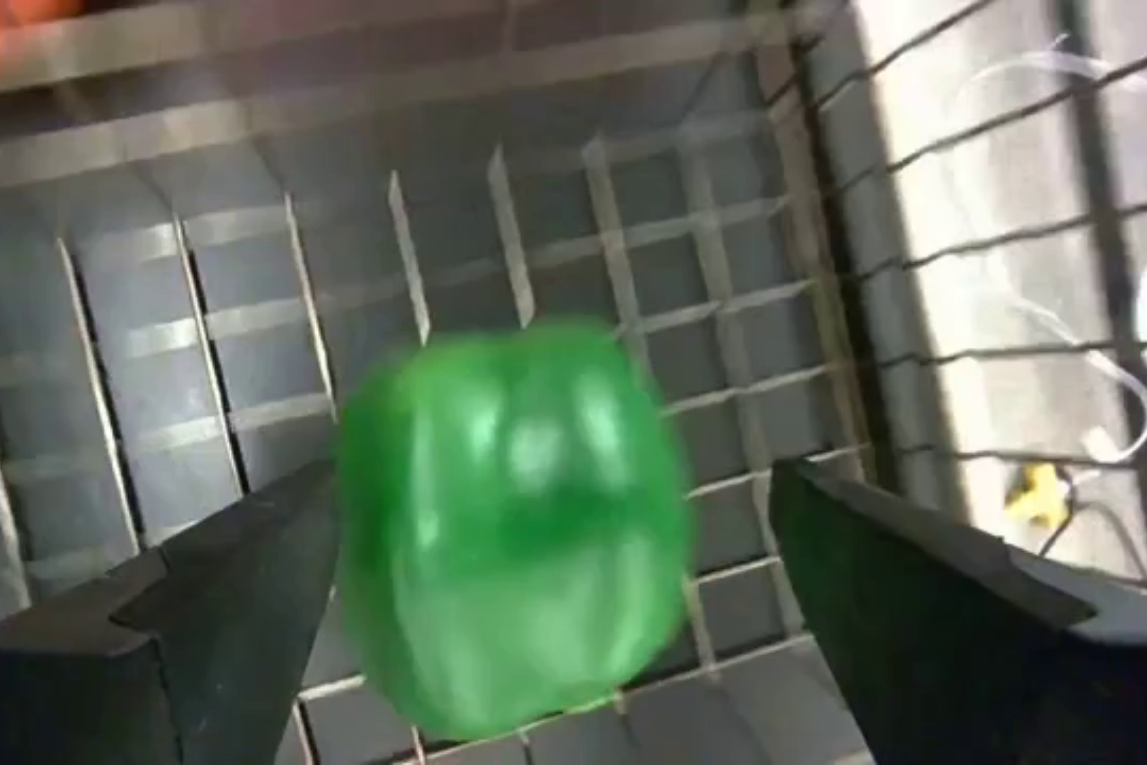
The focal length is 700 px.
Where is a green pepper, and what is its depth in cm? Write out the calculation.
Position in the image: (519, 528)
Edge pixels: (471, 337), (548, 712)
Size in the image = √((548 − 471)² + (712 − 337)²) = 383 px
Real size ≈ 7.1 cm
Distance from the camera = focal length × real size / size in the image = 700 × 7.1 / 383 = 13.0 cm
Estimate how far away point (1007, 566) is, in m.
0.070
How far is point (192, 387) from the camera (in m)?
0.181
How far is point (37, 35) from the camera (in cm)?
16.3
